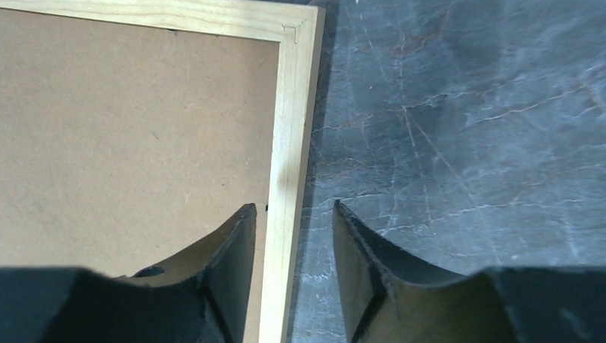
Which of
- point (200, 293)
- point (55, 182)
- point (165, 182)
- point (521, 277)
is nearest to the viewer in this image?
point (521, 277)

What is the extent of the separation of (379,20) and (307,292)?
0.523 ft

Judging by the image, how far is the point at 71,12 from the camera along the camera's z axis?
0.177m

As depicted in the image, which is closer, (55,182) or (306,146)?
(306,146)

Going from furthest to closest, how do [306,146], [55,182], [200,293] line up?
[55,182]
[306,146]
[200,293]

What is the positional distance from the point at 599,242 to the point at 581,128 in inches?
2.19

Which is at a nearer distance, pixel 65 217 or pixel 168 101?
pixel 168 101

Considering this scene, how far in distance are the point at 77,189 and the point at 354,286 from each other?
0.226m

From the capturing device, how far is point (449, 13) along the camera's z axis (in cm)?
13.3

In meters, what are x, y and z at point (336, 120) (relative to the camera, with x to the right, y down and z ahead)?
(0.016, -0.025, 0.162)

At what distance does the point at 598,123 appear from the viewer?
133 millimetres

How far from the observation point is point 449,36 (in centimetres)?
13.6

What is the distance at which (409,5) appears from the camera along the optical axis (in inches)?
5.34

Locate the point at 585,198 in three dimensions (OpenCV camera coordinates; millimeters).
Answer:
(124, 12, 143)

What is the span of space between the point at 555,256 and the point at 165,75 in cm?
21.8

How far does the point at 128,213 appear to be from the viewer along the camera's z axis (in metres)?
0.224

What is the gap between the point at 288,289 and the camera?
0.206 meters

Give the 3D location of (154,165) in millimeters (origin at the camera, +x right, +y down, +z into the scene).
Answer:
(-93, -4, 201)

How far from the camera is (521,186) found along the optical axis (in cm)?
14.9

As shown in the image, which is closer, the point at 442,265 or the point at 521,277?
the point at 521,277

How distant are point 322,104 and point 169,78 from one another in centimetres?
8.6

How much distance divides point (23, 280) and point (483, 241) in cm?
17.8

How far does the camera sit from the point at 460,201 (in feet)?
0.522
